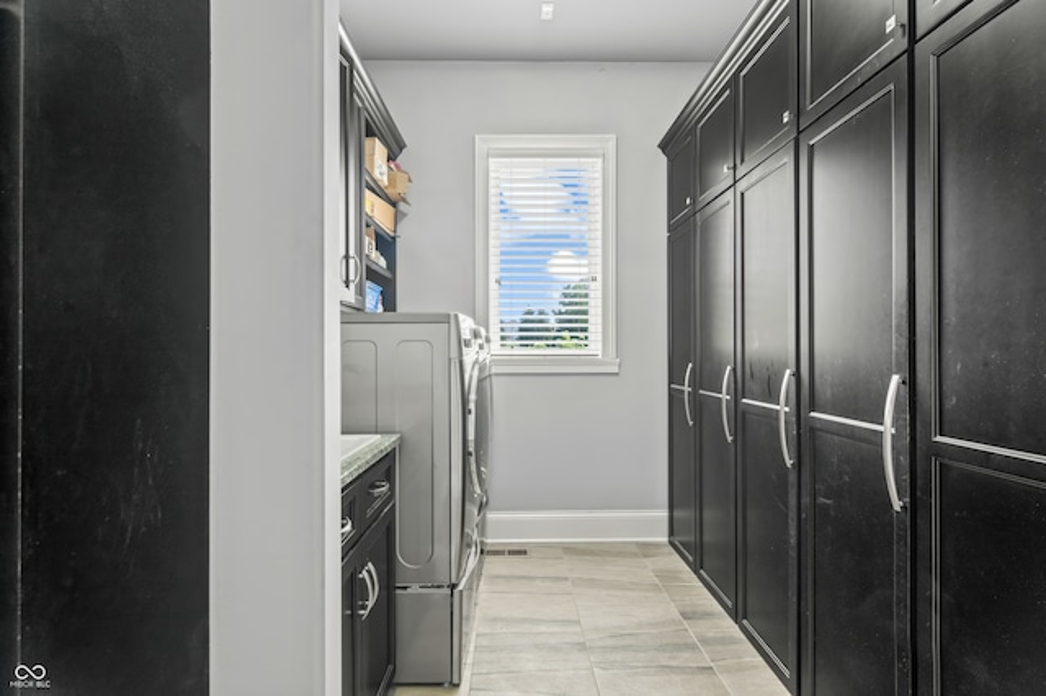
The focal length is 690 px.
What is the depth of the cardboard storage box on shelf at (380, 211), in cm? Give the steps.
Edge pixels: (365, 188), (394, 235)
Physical span ~ 28.4 cm
Span in pixels = sqrt((394 - 365)**2 + (235 - 188)**2) = 55 px
Distance = focal length * physical span / span in pixels = 690 * 28.4 / 55 = 356.3 cm
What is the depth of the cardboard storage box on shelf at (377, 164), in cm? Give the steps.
Edge pixels: (378, 138), (379, 183)
Physical span ~ 22.4 cm
Span in pixels = sqrt((379 - 378)**2 + (183 - 138)**2) = 45 px
Distance = focal length * physical span / span in pixels = 690 * 22.4 / 45 = 343.5 cm
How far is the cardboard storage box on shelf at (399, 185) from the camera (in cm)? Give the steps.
Edge pixels: (398, 169), (398, 202)
Physical span ~ 17.8 cm
Span in pixels = 202 - 169 = 33 px
Distance = focal length * physical span / span in pixels = 690 * 17.8 / 33 = 372.2 cm
